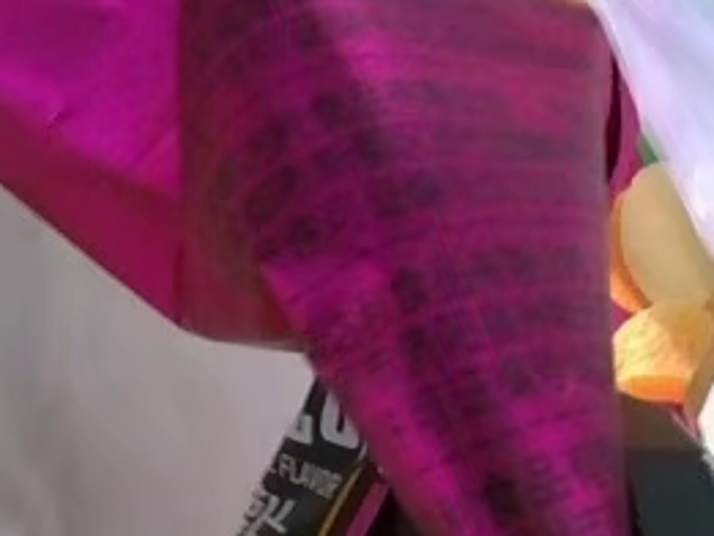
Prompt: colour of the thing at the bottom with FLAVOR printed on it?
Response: mostly black, with white lettering

Prompt: How far does the magenta snack packet near column 406, row 140 lie from the point of view of this shot? (in inches) Roughly is fine. Format: JSON
Response: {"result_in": 2}

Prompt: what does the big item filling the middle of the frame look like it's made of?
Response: thin, shiny plastic film

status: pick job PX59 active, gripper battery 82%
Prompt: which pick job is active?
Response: PX59

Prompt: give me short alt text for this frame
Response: Close-up of a large magenta wrapper with blurry printed text, with a dark labelled package and orange-yellow pieces partly visible behind it.

